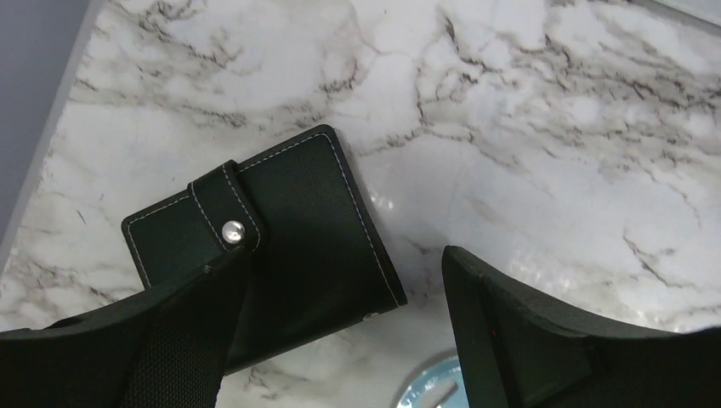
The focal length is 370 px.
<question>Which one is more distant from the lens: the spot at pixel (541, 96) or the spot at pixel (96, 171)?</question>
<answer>It's the spot at pixel (96, 171).</answer>
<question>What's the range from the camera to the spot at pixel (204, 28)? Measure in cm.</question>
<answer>16.2 centimetres from the camera.</answer>
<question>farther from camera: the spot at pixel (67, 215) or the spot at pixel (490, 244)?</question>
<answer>That would be the spot at pixel (67, 215).</answer>
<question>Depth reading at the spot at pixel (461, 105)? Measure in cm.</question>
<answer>That's 14.9 centimetres.</answer>
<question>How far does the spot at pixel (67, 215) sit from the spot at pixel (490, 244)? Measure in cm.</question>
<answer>~19.7 centimetres</answer>
